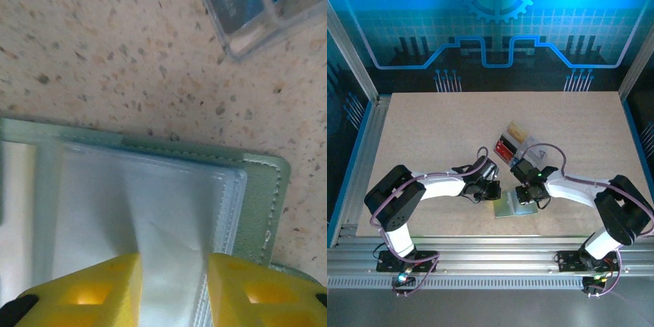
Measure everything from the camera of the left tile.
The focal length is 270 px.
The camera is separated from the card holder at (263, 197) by 0.098 metres.
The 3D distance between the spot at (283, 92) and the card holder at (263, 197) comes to 0.038 metres.
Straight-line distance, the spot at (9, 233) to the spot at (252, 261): 0.094 metres.
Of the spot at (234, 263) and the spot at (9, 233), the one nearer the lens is the spot at (234, 263).
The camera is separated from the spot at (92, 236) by 0.100 metres.
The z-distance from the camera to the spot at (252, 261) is 0.102 metres.
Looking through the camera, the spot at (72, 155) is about 0.097 metres away.
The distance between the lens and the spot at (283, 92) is 0.091 metres.
